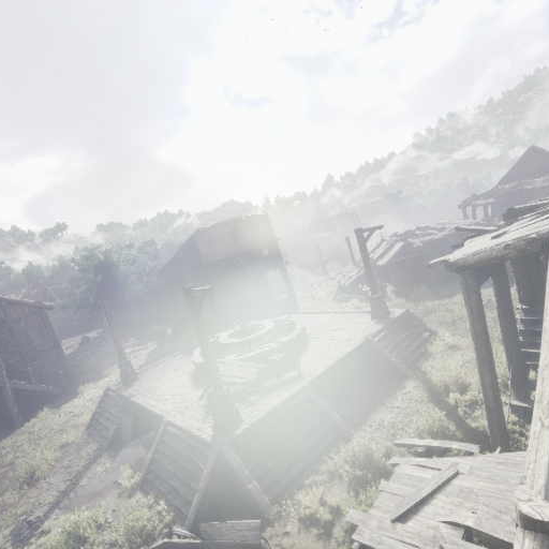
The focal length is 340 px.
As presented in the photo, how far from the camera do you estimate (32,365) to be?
25300 millimetres

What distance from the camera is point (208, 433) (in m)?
11.3

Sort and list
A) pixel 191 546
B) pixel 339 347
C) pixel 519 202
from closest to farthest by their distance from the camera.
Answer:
pixel 191 546 < pixel 339 347 < pixel 519 202

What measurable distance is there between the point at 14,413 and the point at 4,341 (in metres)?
5.32

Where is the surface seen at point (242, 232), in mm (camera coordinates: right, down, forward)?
(-2937, -3947, 31460)

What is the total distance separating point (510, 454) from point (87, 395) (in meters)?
25.0

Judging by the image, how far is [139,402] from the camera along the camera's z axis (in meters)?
15.6

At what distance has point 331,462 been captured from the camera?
10893 millimetres

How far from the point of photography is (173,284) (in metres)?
36.4

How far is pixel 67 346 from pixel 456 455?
1692 inches

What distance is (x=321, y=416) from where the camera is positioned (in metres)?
12.2

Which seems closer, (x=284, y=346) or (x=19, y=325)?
(x=284, y=346)

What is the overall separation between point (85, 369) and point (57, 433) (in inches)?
435

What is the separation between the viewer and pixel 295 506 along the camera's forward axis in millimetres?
9393

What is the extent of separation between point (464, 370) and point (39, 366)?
27950 mm

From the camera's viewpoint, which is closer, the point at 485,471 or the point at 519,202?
the point at 485,471

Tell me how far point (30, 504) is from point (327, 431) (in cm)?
1148

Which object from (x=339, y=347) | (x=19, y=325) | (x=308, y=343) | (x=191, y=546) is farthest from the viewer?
(x=19, y=325)

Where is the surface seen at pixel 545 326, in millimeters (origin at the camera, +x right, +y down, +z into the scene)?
(4658, 884, 6055)

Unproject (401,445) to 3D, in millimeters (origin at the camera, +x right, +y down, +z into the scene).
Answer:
(3154, 4237, 8831)

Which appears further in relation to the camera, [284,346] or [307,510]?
[284,346]

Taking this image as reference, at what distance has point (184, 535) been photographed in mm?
8567

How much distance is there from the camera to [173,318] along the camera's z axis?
3452cm
